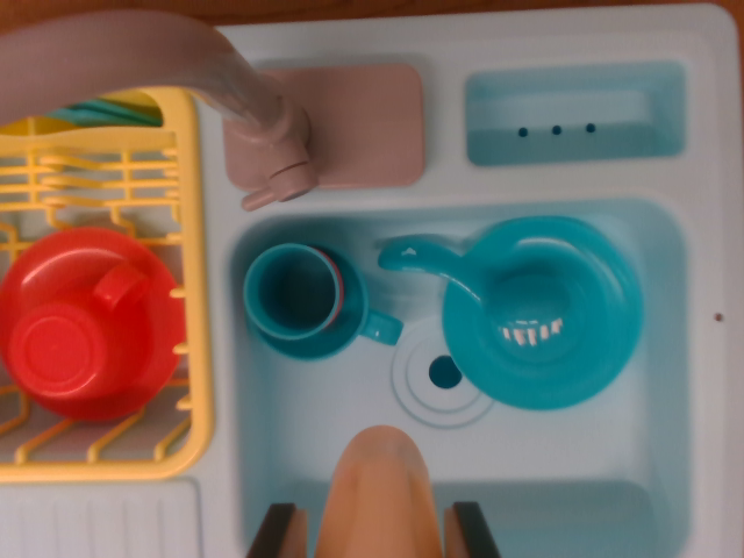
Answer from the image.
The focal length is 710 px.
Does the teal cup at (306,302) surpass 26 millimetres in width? Yes
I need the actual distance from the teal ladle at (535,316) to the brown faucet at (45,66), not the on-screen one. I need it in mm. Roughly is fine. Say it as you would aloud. Two hundred forty-five millimetres
